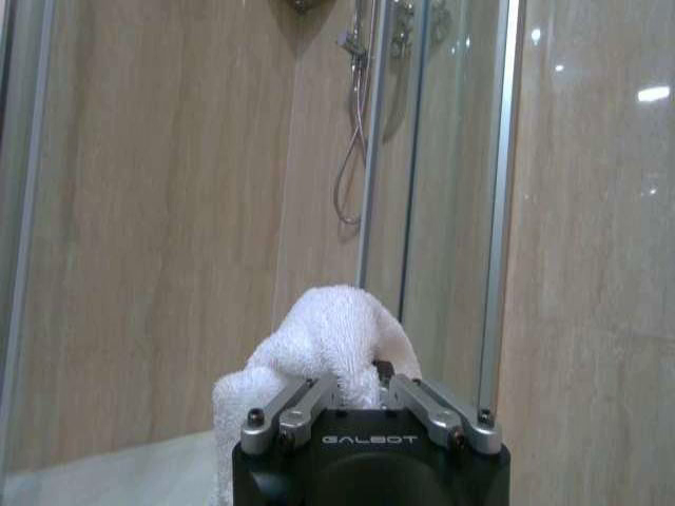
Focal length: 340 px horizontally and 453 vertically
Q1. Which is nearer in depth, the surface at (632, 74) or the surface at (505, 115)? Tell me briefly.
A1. It looks like the surface at (632, 74) is nearer.

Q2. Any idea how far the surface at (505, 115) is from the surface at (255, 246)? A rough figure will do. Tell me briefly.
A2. About 89 centimetres apart.

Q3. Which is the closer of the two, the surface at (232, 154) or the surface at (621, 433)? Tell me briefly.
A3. The closer one is the surface at (621, 433).

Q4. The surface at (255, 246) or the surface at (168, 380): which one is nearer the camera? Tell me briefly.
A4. Looks like the surface at (168, 380).

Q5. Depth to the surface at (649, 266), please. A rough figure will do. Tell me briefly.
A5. Its depth is about 64 centimetres.

